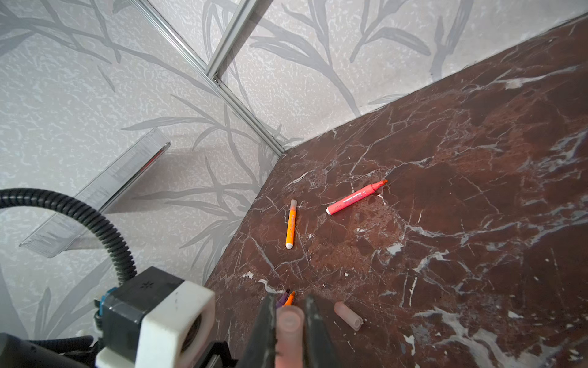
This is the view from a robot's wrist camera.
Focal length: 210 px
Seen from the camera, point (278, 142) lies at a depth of 90.5cm.
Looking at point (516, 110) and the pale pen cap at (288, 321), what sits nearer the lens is the pale pen cap at (288, 321).
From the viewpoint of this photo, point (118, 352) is 10.1cm away.
